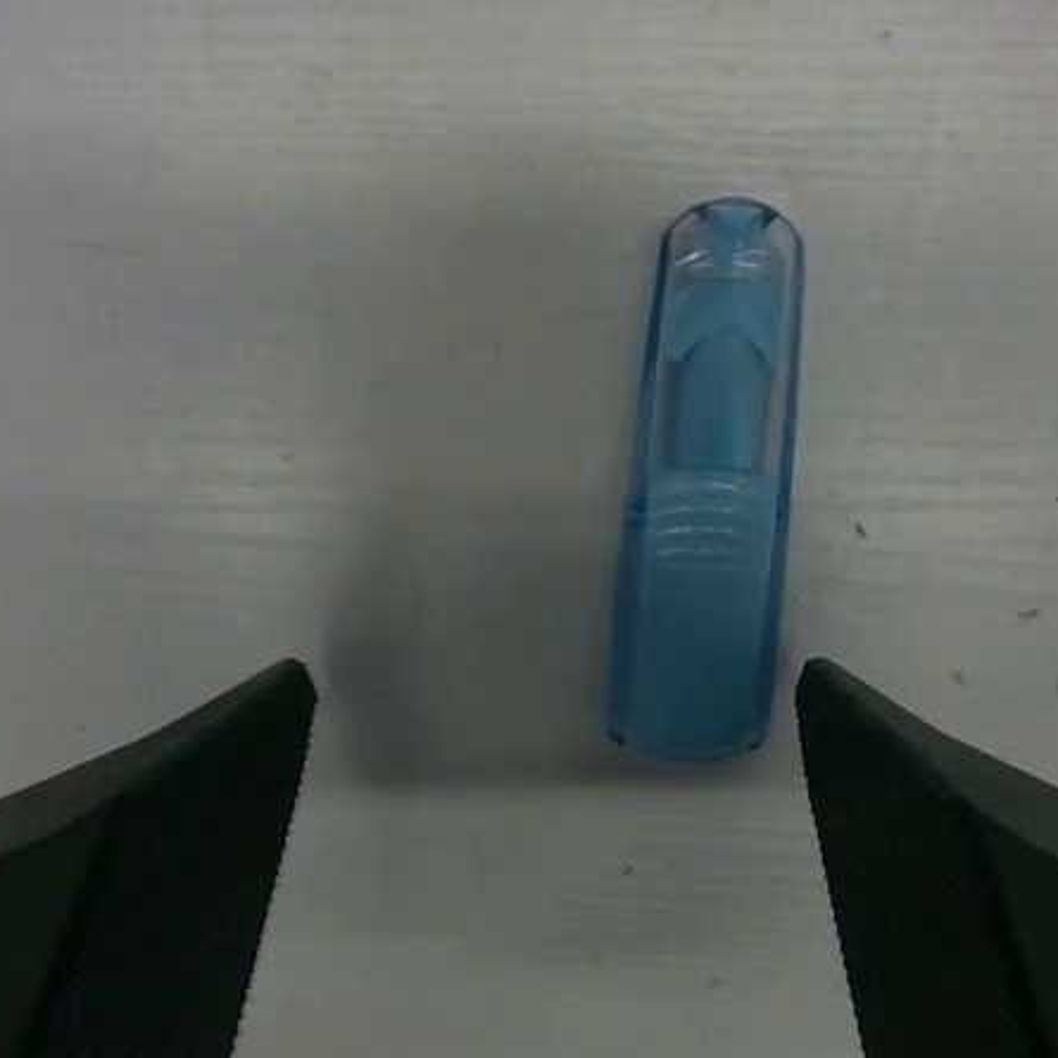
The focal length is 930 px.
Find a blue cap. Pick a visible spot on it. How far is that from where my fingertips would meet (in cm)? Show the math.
Where the fingertips would meet: at (543, 731), depth ~ 14.8 cm
Blue cap: at (709, 486), depth ~ 13.3 cm
Ahead = object depth - fingertip depth = 13.3 - 14.8 = -1.5 cm
Right of the fingertips ~ 2.5 cm
Down from the fingertips ~ -3.8 cm
Total distance = sqrt(ahead**2 + right**2 + down**2) = sqrt((-1.5)**2 + 2.5**2 + (-3.8)**2) = 4.8 cm
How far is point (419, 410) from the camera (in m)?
0.14
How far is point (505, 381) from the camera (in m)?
0.14
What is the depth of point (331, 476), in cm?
14.6
